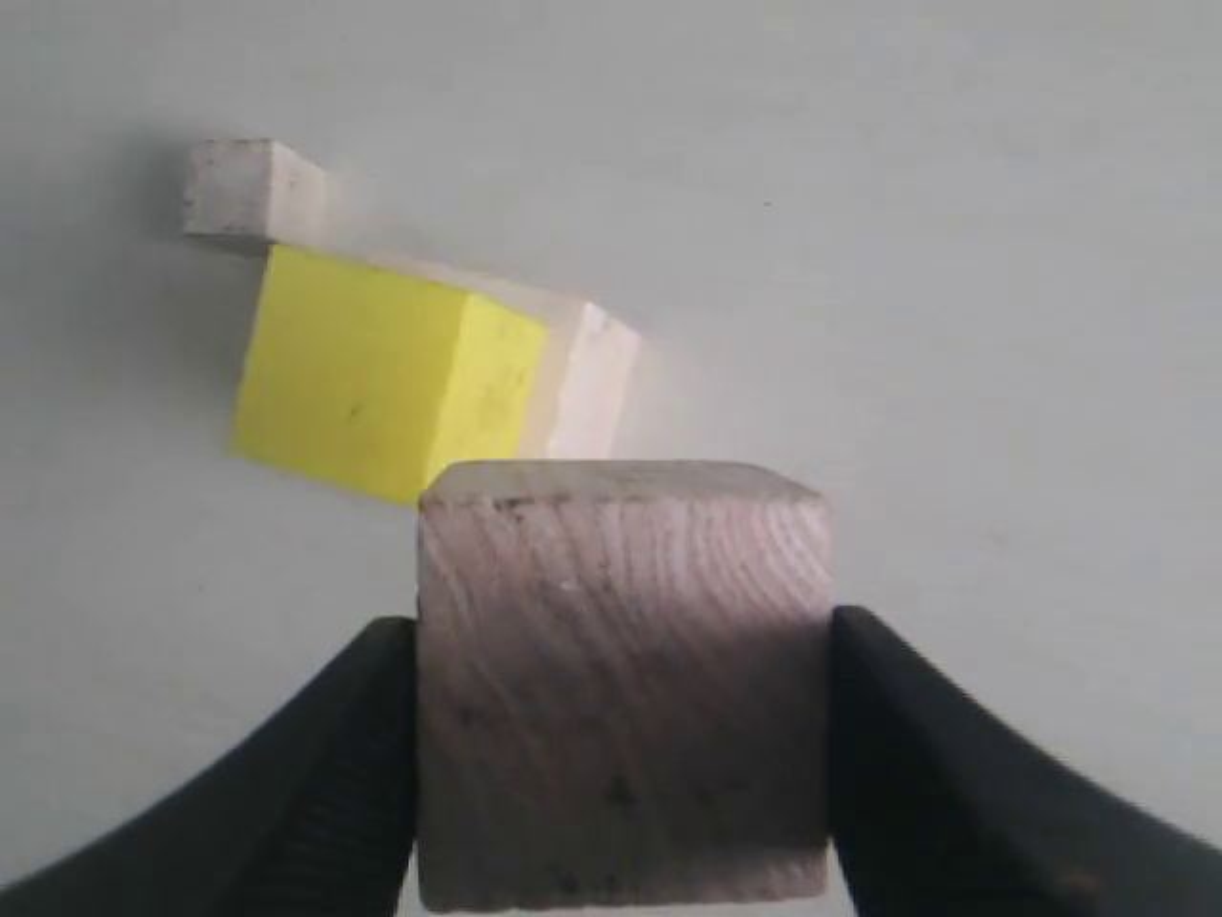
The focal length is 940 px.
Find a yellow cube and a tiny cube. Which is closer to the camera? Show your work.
Yellow cube: pixel (384, 377), depth ≈ 24.4 cm
Tiny cube: pixel (256, 195), depth ≈ 37.0 cm
Depths: 24.4 < 37.0
Answer: yellow cube
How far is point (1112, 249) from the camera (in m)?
0.333
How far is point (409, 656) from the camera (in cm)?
10.9
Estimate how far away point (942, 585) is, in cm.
34.2
